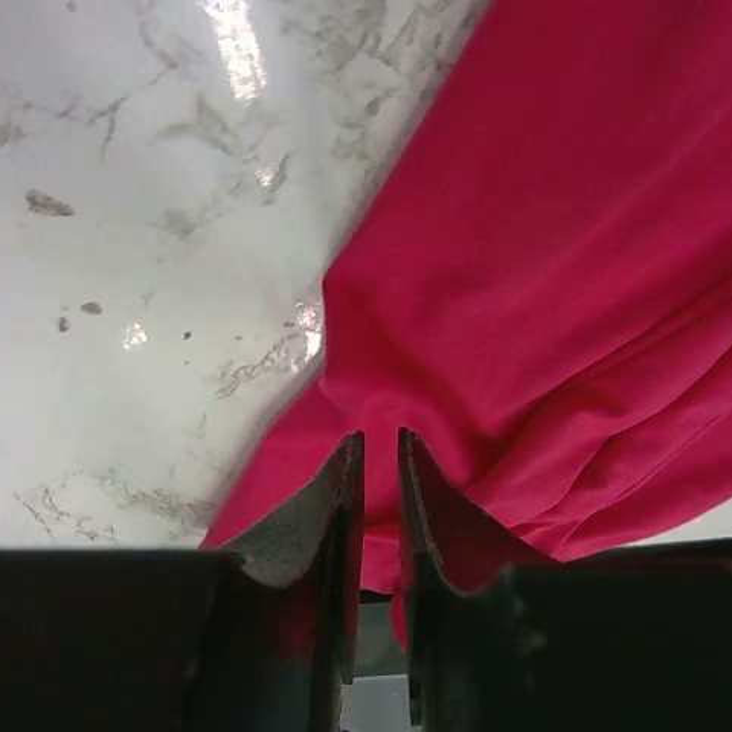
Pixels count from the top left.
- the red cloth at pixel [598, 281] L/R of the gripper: Right.
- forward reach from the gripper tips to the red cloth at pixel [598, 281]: 4.2 centimeters.
